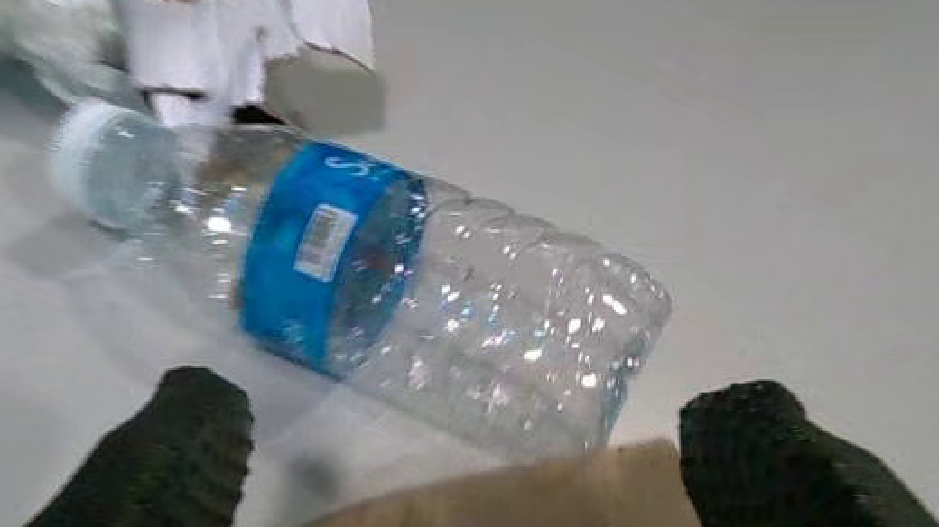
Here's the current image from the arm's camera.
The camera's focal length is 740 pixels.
**teleop here, will the bottle fit between the pads at 0.1 metres open?
Options: No | Yes**
Yes

**What size is the bottle along its longest edge?
Options: 0.07 metres | 0.31 metres | 0.15 metres**
0.15 metres

**depth from camera for the bottle
Options: 0.59 metres | 0.31 metres | 0.16 metres | 0.09 metres**
0.16 metres

